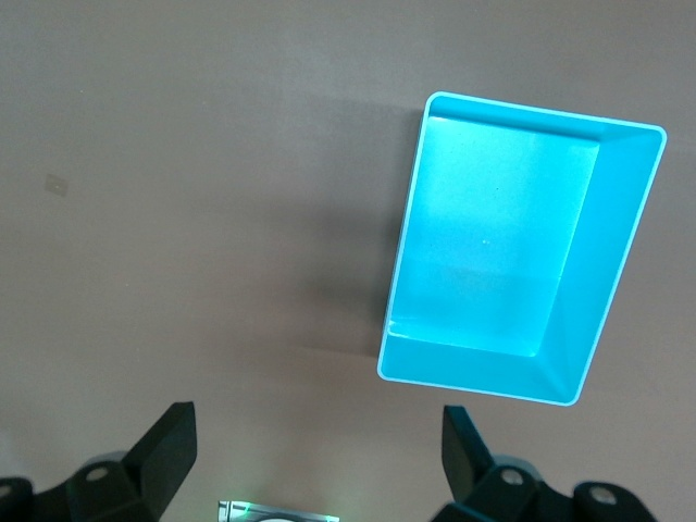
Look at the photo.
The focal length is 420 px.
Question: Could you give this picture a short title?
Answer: Empty blue bin below a gripper

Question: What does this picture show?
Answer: An empty, bright blue rectangular bin sits on a plain greyish surface, with two black gripper fingers reaching in from the bottom edge.

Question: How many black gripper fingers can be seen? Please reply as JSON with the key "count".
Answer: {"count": 2}

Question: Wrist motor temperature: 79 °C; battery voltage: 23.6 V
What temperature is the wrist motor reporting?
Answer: The wrist motor is reporting 79 °C.

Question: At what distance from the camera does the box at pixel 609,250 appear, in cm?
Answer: 46.5

